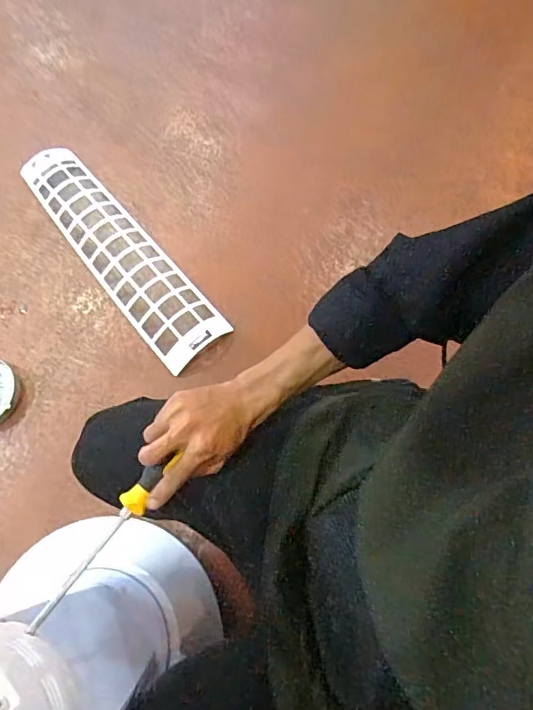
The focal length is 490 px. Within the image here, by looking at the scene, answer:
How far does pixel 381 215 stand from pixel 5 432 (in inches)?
31.04

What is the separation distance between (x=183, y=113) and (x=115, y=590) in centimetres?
90.0

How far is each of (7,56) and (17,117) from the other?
16.7 centimetres

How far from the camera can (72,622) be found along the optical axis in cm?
63.5

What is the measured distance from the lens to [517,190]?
0.987 metres

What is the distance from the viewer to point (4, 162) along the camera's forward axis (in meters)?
1.035

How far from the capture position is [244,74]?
40.74 inches

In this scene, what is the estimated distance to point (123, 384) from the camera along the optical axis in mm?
857

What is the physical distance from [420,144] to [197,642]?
933 mm

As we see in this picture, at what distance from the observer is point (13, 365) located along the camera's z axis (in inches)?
33.99

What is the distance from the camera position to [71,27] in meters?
1.151

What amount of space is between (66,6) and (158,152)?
23.76 inches

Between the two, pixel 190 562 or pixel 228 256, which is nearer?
pixel 190 562

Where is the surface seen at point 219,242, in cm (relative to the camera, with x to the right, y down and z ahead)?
(-9.2, -22.2, 95.8)

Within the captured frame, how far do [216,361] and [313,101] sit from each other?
0.629 m

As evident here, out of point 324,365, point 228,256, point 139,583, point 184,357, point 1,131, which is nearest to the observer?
point 324,365

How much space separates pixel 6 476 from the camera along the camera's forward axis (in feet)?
2.651

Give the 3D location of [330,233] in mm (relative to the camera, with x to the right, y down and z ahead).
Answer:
(124, -237, 945)

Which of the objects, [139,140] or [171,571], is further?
[139,140]

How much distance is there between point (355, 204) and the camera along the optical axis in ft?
3.157

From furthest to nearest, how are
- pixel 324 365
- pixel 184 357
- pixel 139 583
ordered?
pixel 184 357 > pixel 139 583 > pixel 324 365

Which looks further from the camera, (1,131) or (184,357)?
(1,131)

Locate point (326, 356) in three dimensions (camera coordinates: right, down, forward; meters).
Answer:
(0.060, 0.001, 0.496)
